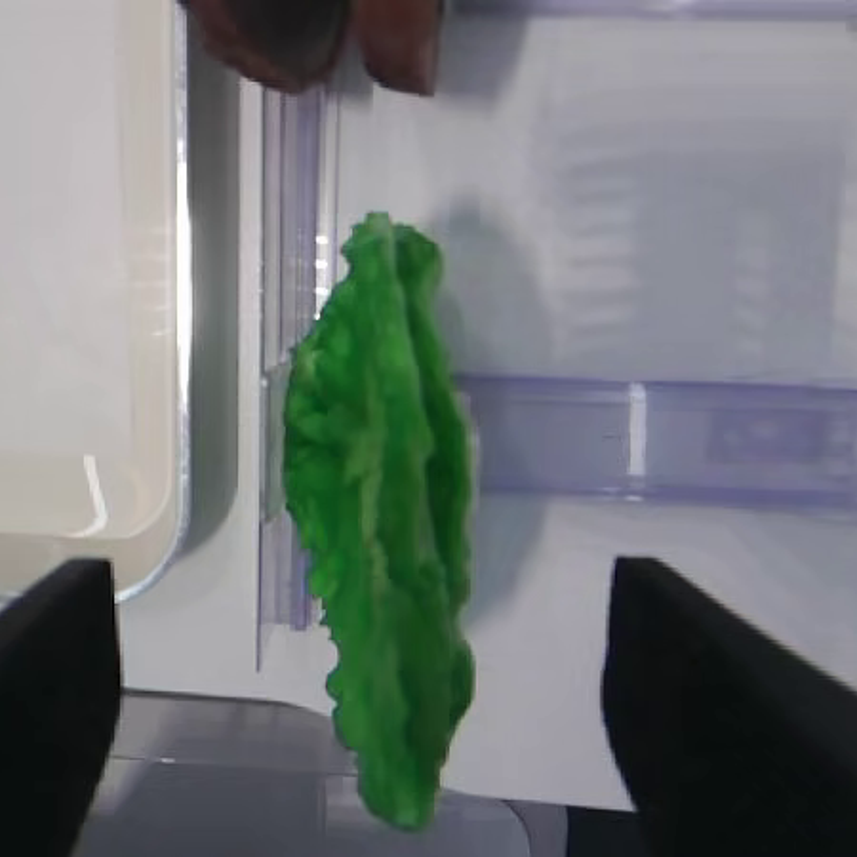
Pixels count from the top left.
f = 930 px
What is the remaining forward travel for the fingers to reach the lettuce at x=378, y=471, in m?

Roughly 0.022 m

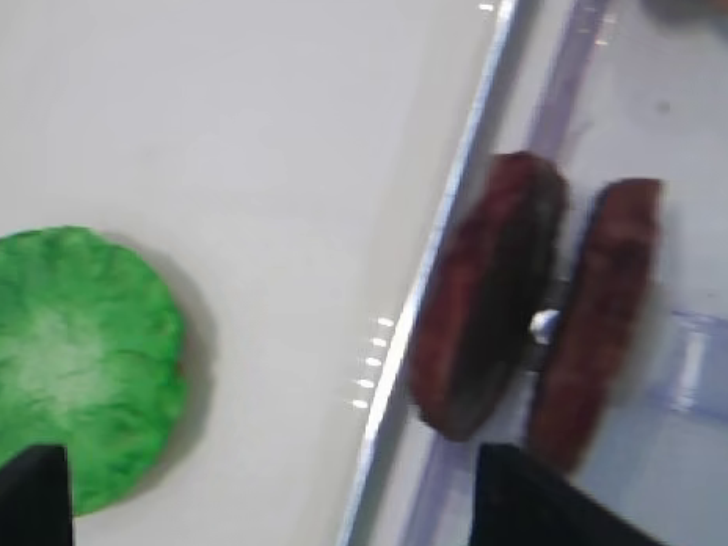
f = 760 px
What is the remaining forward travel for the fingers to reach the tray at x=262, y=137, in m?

Roughly 0.217 m

